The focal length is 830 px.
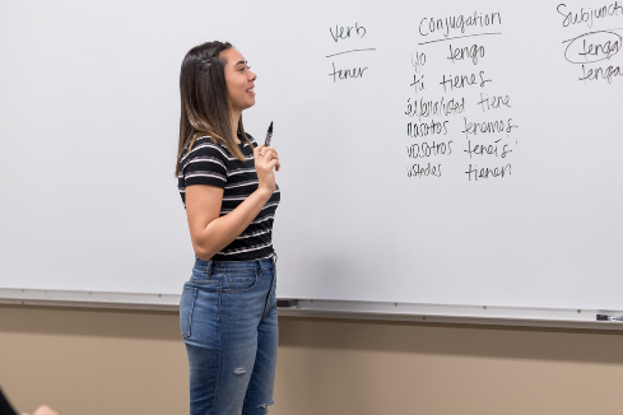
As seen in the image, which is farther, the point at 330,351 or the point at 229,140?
the point at 330,351

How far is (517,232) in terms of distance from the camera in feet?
8.71

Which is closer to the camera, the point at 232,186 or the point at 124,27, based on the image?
the point at 232,186

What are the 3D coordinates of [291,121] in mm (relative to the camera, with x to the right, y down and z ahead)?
(-71, -299, 2863)

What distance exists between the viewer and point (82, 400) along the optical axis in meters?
3.15

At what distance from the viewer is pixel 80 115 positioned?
3100 mm

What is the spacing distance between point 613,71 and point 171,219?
1579 millimetres

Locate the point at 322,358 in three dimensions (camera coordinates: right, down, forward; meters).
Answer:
(0.04, 0.52, 2.86)

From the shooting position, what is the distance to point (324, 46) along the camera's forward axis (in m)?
2.82

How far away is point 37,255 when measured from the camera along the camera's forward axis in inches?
125

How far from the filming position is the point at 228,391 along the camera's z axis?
2.28 m

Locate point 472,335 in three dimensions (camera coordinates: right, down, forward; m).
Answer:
(0.53, 0.42, 2.73)

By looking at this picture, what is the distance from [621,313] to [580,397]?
0.30 meters

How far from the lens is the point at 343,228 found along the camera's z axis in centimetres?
281

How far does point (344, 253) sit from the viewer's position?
2806mm

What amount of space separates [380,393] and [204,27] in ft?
4.70

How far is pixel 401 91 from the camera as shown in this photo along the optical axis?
2.75 metres

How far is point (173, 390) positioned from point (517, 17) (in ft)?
5.83

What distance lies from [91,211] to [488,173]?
147 cm

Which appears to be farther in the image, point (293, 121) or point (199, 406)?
point (293, 121)

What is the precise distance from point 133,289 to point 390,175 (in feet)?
3.45
